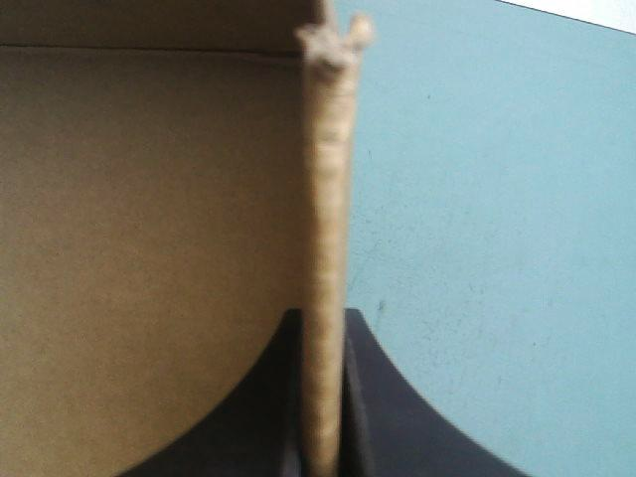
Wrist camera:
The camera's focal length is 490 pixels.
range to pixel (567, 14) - 0.528 metres
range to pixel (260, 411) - 0.076 metres
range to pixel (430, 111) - 0.483 metres
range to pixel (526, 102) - 0.493 metres
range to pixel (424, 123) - 0.479 metres
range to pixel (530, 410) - 0.405 metres
